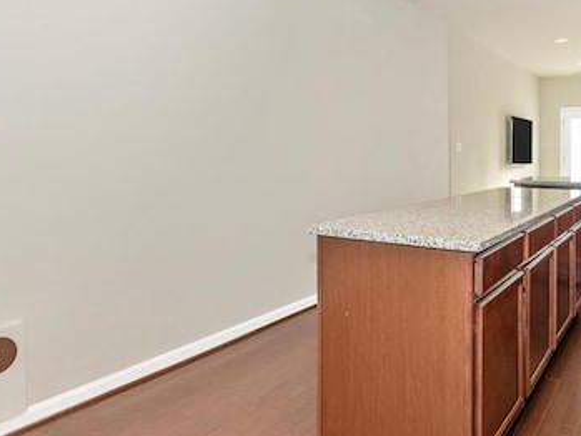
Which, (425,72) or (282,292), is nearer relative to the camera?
(282,292)

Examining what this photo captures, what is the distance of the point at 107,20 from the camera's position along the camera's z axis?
2593 mm

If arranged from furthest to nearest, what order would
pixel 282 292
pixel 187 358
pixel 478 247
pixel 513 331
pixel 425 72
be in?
1. pixel 425 72
2. pixel 282 292
3. pixel 187 358
4. pixel 513 331
5. pixel 478 247

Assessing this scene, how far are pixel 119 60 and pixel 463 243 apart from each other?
1940 mm

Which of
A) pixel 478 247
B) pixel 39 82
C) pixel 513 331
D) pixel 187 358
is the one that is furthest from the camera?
pixel 187 358

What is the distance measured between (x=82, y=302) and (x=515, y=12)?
15.6 feet

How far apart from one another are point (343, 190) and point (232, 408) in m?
2.02

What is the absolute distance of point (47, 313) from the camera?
2.55m

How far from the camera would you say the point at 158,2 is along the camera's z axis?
2.80 meters

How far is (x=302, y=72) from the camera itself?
367cm

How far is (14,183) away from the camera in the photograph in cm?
237

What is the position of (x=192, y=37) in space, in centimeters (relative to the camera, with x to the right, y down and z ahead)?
(-54, -102, 297)

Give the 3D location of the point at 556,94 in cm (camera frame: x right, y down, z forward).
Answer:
(509, -237, 906)

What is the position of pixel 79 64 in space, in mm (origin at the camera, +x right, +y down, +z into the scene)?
(-940, -713, 2514)

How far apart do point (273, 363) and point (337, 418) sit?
1047 mm

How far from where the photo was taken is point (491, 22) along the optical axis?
543cm

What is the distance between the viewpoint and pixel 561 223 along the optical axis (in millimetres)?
2666

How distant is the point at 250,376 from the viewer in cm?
290

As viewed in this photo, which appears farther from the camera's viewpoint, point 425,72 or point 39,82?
point 425,72

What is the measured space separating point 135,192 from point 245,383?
112 centimetres

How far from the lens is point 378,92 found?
4.47 meters

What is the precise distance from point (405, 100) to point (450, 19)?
1.36m

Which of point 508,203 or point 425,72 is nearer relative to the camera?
point 508,203
